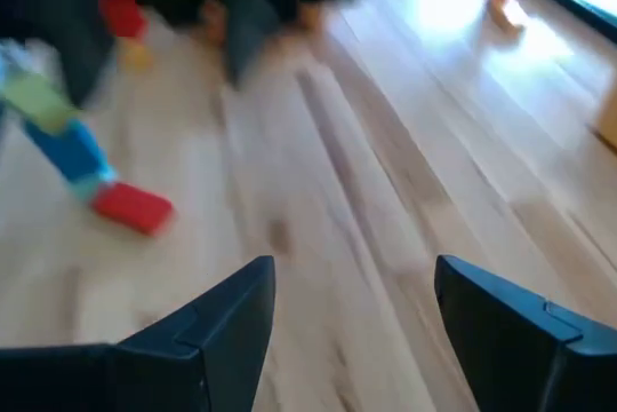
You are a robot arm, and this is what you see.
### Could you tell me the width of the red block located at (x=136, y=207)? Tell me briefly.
Approximately 1.2 in.

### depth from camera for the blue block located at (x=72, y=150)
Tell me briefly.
About 11.1 in from the camera.

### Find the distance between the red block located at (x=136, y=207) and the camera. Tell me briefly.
12.1 in, roughly.

